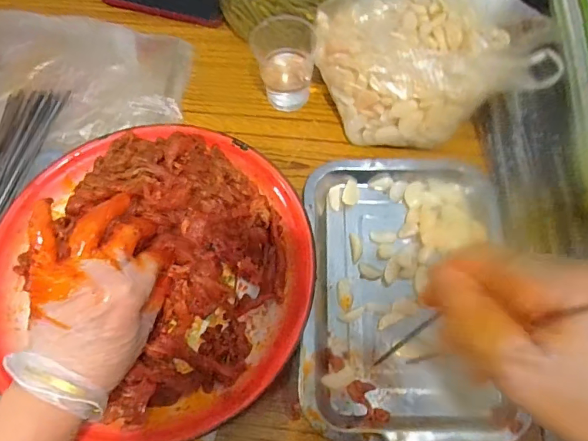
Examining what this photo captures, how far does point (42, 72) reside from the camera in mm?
510

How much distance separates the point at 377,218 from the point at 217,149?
0.175 meters

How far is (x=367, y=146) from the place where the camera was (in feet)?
1.498

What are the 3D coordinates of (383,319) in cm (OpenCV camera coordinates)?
(8.1, 8.9, 38.9)

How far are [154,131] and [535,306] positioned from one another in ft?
1.230

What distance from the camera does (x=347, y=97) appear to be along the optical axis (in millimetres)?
439

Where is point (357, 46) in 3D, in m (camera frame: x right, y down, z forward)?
(0.063, -0.172, 0.420)

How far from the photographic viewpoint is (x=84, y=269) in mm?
294

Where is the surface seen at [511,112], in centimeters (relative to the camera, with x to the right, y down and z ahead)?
(24.0, -11.9, 46.4)

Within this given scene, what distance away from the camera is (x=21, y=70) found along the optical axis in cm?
51.2

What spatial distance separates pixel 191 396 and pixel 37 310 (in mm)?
145

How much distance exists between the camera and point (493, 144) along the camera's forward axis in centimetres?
46.3

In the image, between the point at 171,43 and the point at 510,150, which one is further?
the point at 171,43

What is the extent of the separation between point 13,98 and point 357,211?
1.349ft

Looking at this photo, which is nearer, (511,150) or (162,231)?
(162,231)

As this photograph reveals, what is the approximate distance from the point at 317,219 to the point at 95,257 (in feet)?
0.662

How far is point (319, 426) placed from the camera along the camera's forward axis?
0.348 m

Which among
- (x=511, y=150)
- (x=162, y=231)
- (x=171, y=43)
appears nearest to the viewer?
(x=162, y=231)

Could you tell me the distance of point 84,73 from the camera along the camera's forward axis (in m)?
0.501

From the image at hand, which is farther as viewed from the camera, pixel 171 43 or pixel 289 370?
pixel 171 43

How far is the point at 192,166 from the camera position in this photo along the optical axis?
1.321ft

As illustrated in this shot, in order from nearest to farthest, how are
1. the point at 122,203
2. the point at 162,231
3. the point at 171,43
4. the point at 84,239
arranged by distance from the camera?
the point at 84,239, the point at 122,203, the point at 162,231, the point at 171,43

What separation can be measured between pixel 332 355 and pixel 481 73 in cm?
29.1
